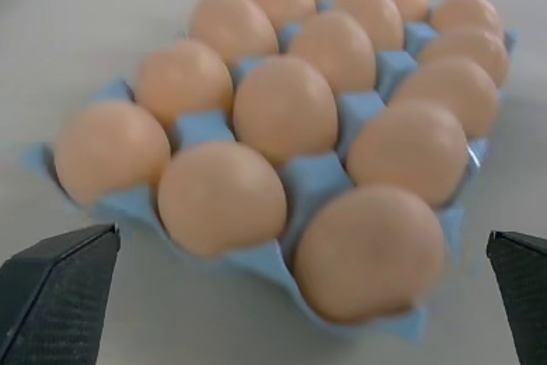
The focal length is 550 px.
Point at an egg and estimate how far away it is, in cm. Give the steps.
Location: (370, 250)
Opposite edges: (295, 273), (441, 233)
Span in the image = sqrt((441 - 295)**2 + (273 - 233)**2) = 151 px
Real span ~ 4.3 cm
Distance = focal length * real span / span in the image = 550 * 4.3 / 151 = 15.7 cm
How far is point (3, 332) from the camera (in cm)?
6.3
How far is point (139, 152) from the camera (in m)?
0.18
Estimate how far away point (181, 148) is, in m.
0.19
